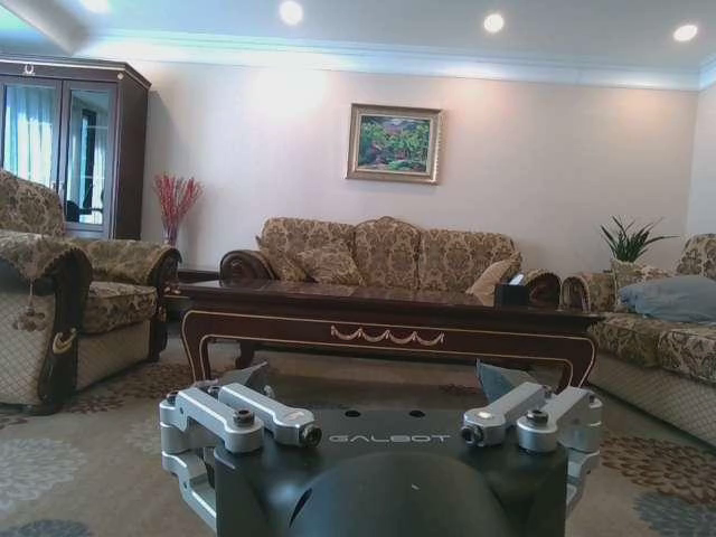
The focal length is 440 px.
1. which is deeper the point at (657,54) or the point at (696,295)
the point at (657,54)
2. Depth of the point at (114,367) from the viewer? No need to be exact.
around 2.0 m
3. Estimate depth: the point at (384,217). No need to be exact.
around 3.7 m
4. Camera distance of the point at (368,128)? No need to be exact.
around 3.8 m
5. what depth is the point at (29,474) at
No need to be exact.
around 1.2 m
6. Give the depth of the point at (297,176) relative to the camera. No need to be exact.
around 3.8 m
